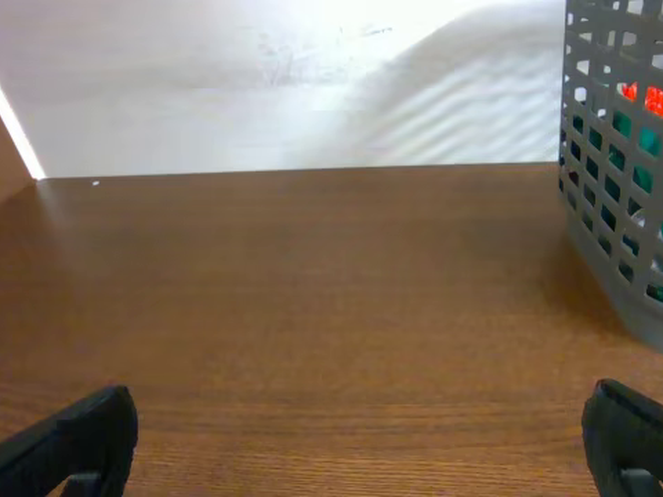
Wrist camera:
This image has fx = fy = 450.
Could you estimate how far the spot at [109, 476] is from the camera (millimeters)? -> roughly 92mm
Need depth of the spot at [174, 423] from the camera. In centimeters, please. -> roughly 29.4cm
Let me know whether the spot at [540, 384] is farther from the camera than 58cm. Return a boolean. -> false
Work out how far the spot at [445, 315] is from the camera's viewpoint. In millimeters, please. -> roughly 347mm
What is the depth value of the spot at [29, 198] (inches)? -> roughly 25.7in
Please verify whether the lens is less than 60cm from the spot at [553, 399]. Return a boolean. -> true
